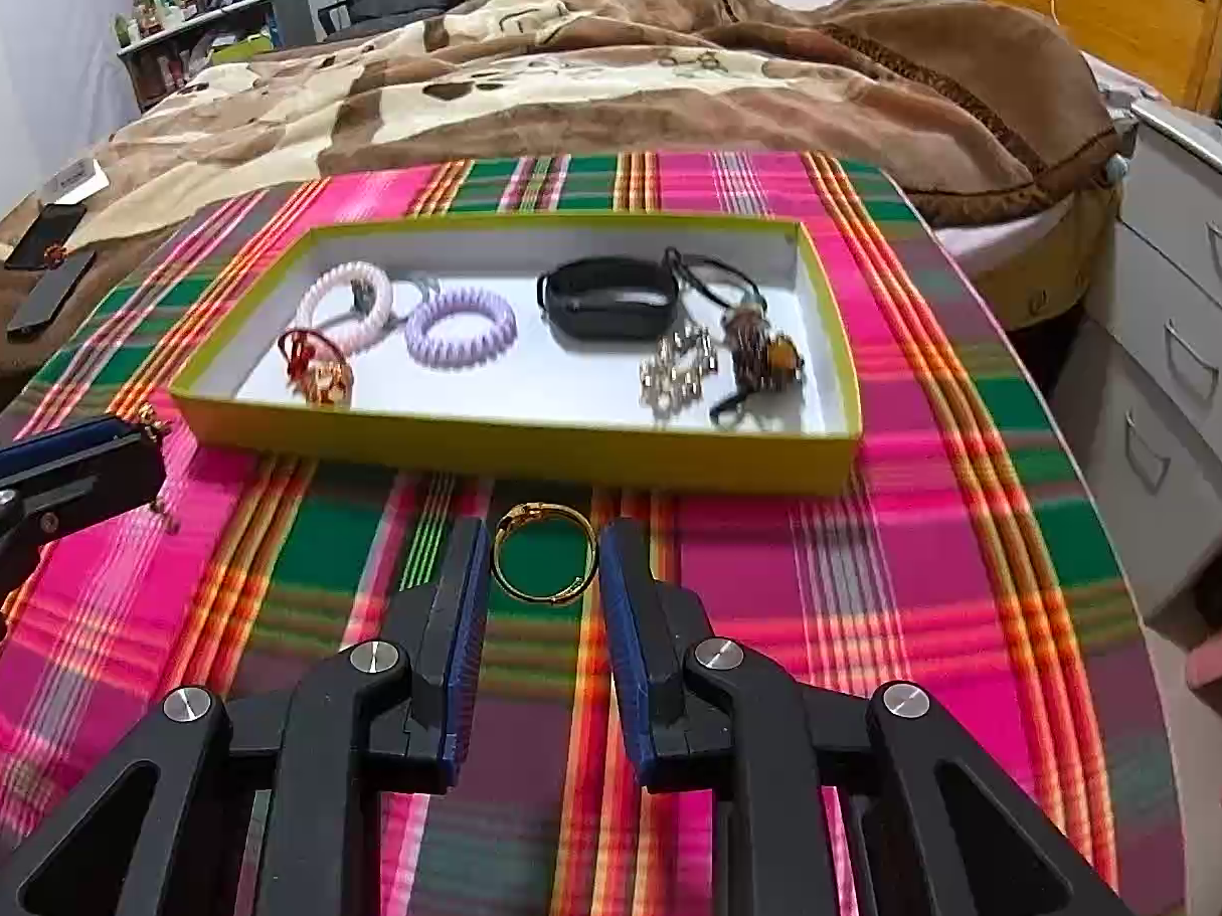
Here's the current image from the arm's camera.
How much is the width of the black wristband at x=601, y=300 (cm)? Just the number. 6.5
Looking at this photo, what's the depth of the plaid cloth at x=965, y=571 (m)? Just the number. 0.171
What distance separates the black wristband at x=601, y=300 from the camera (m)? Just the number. 0.288
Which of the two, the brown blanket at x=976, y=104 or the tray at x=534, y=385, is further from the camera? brown blanket
